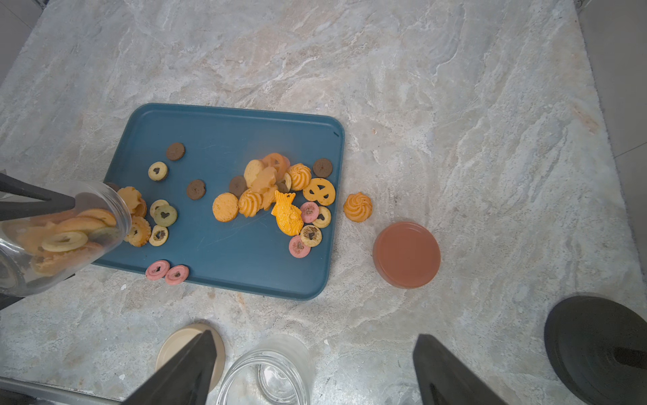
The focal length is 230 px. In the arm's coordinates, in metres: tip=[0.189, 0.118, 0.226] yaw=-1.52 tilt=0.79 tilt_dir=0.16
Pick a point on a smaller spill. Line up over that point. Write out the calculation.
Smaller spill: at (165, 216)
Spot straight below the gripper: (331, 312)
Offset right in the image ≈ -0.253 m
Offset up in the image ≈ 0.125 m
Image right, in the arm's axes = (cos(yaw), sin(yaw)) = (cos(-1.52), sin(-1.52)) = (0.051, -0.999)
Image up, in the arm's axes = (-sin(yaw), cos(yaw)) = (0.999, 0.051)
Move = offset right · image right + offset up · image up = -0.253 · (0.051, -0.999) + 0.125 · (0.999, 0.051) = (0.112, 0.259) m
Goal = tip + move = (0.189, 0.118) + (0.112, 0.259) = (0.301, 0.377) m
Distance to move = √(0.112² + 0.259²) = 0.282 m
Lined up to begin with (within 0.02 m)? 0.282 ≥ 0.02, so no
